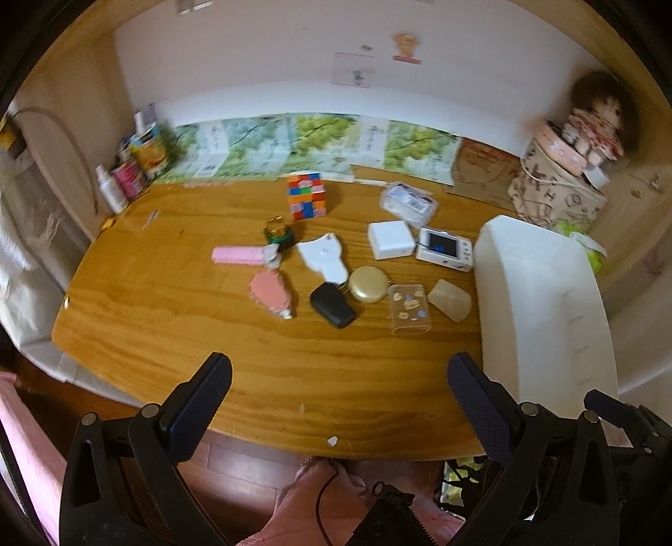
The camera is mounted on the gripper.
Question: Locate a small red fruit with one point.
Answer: I don't see a small red fruit.

Question: Guess how far the white tray is from the lens.
Answer: It's roughly 33.8 cm from the lens.

Question: At which pixel can you see the tabletop, and how far away, in centimeters?
Answer: (168, 303), 32.3 cm

Question: colourful cube visible? Write 1 for yes and 0 for no.
Answer: 1

